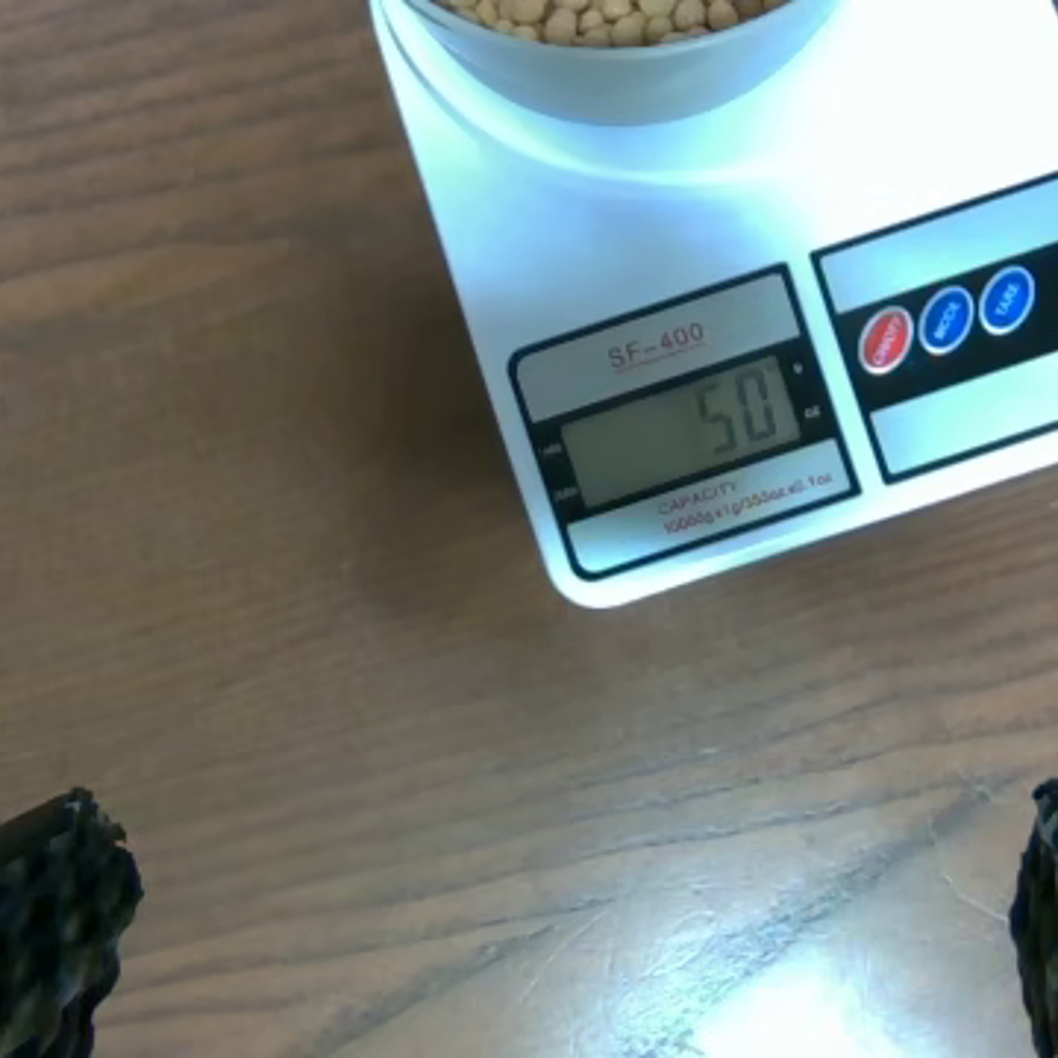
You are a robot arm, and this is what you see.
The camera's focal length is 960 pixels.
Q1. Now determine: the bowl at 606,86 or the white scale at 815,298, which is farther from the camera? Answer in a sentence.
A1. Of the bowl at 606,86 and the white scale at 815,298, the one with the larger depth is the white scale.

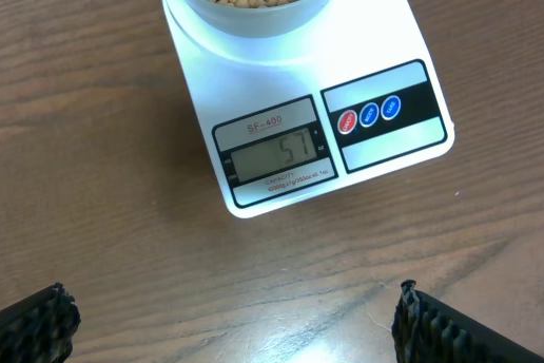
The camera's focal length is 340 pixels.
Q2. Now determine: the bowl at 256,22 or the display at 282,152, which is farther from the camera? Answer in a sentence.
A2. Of the bowl at 256,22 and the display at 282,152, the one with the larger depth is the display.

